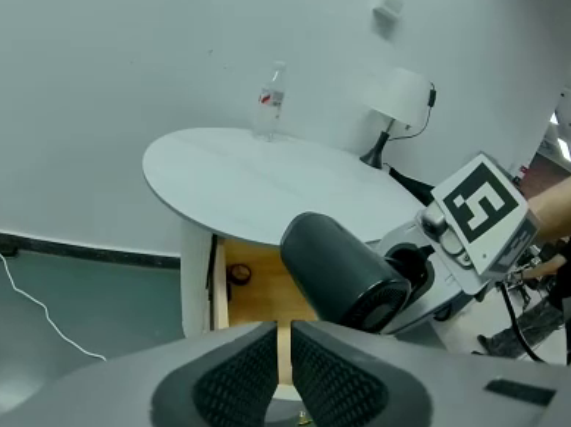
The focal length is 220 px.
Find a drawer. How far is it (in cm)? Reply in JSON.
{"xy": [251, 289], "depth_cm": 49.4}
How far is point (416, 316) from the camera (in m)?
0.19
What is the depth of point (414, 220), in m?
0.23
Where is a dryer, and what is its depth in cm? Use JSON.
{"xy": [339, 270], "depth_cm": 16.1}
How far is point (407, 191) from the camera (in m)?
0.69
